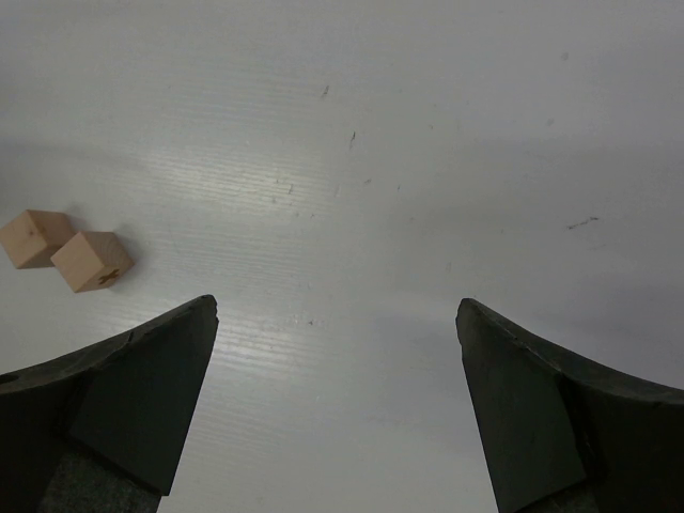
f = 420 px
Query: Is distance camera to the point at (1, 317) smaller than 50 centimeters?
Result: Yes.
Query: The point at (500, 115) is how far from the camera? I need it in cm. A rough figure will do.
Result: 26
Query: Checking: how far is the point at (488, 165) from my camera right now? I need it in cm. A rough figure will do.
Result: 26
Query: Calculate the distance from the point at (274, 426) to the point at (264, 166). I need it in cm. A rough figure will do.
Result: 18
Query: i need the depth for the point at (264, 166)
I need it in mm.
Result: 279
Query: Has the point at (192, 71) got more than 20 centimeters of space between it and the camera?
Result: Yes.
